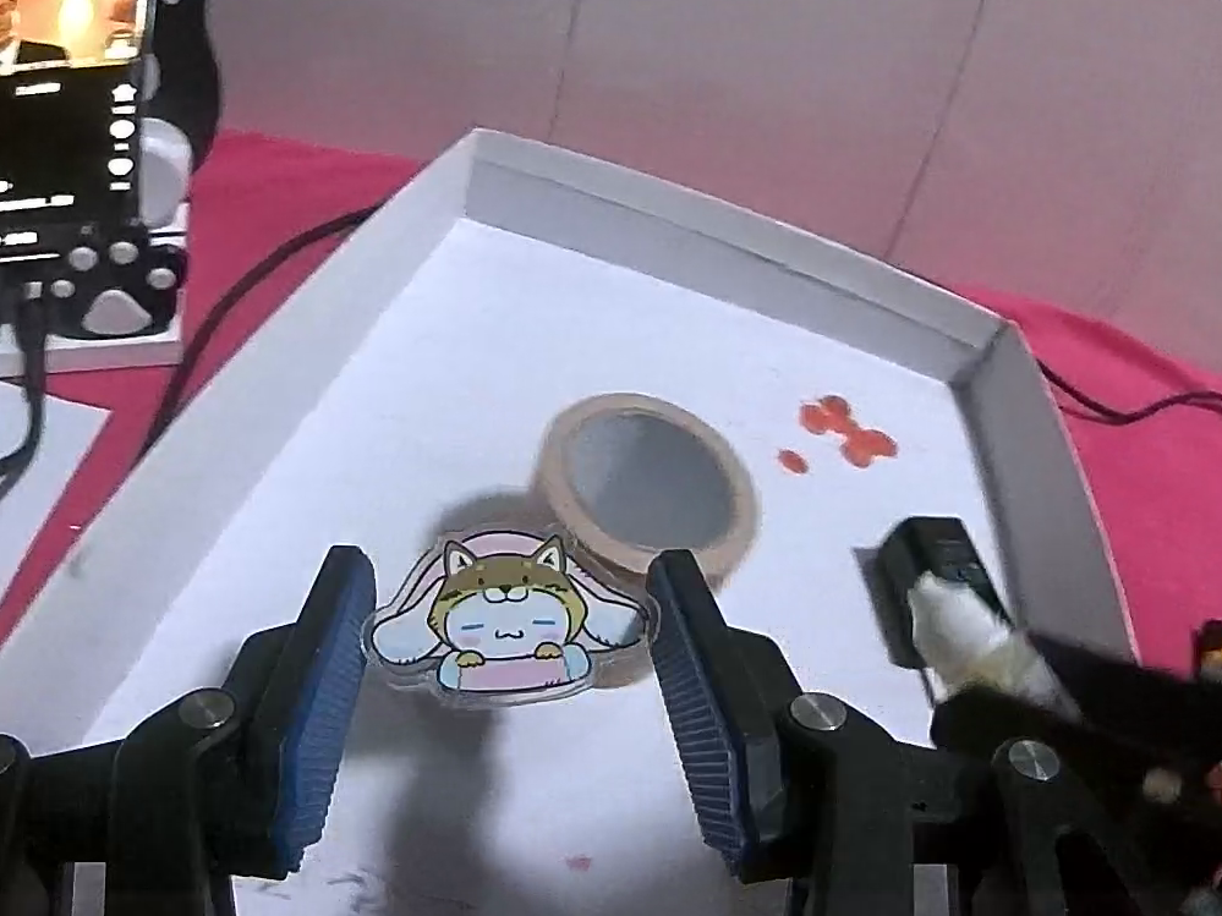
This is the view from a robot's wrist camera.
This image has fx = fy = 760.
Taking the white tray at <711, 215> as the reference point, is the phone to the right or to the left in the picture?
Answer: left
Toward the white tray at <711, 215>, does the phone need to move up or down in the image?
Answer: down
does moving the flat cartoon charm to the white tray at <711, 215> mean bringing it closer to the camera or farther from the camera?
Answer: farther
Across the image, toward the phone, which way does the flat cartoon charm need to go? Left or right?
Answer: left
